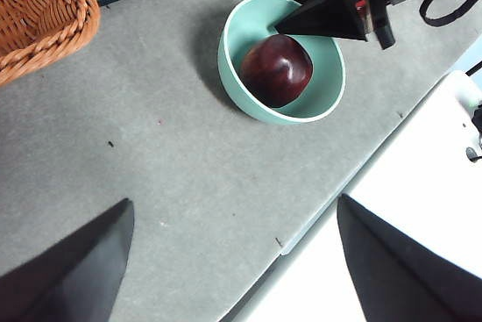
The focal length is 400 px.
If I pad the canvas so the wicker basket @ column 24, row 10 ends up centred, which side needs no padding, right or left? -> right
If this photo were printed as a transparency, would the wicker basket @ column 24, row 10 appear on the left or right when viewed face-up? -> left
